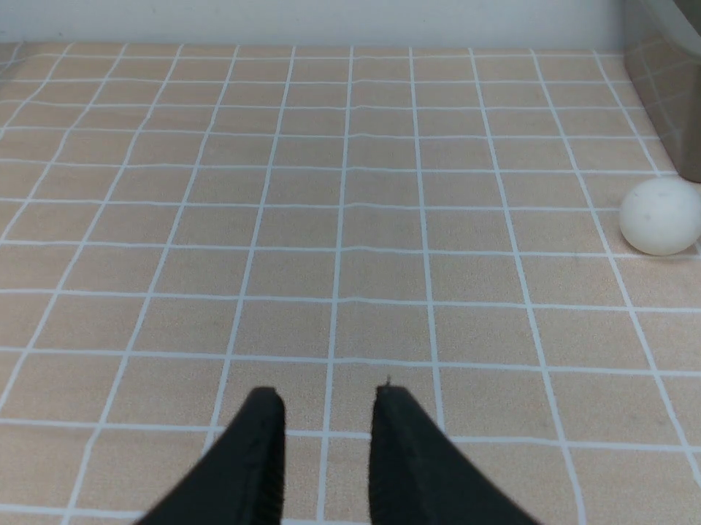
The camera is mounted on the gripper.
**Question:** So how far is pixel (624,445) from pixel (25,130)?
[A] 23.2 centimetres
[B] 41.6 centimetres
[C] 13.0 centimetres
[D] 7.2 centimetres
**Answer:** [B]

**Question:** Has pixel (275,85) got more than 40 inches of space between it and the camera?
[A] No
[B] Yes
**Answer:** [A]

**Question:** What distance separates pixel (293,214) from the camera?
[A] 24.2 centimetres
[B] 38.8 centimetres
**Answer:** [B]

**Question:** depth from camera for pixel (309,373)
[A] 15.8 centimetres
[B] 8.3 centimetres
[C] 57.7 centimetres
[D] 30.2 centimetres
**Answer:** [D]

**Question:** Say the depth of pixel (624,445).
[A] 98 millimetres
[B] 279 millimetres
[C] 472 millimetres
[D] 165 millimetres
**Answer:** [B]

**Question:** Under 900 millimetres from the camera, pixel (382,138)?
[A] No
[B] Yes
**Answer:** [B]

